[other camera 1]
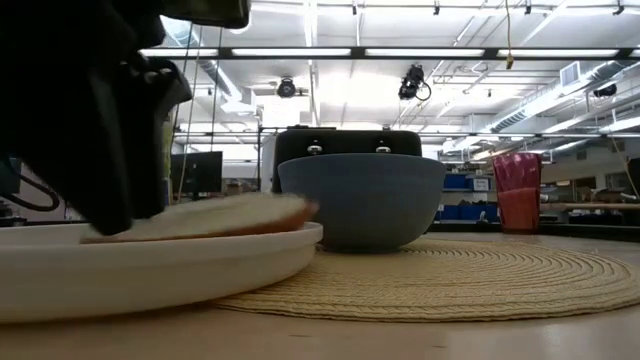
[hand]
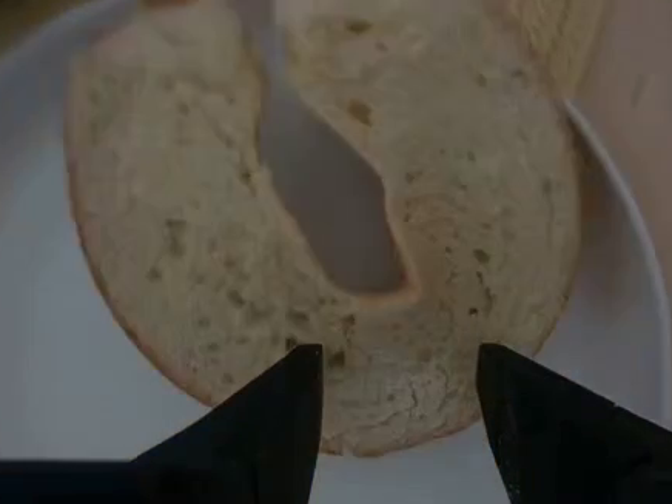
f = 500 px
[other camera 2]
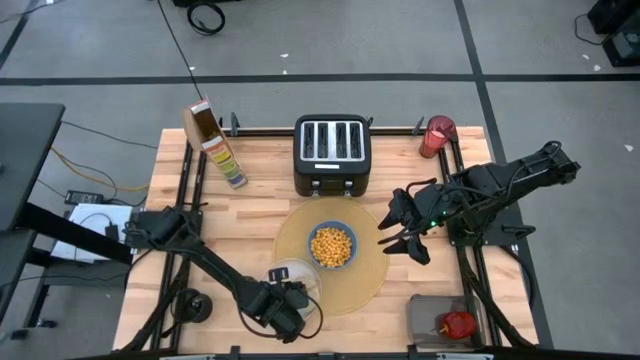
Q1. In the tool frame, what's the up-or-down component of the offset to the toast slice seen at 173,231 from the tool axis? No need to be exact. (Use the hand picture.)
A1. 29 millimeters up

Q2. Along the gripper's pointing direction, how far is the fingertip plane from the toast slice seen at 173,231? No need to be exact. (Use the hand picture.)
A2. 8 millimeters

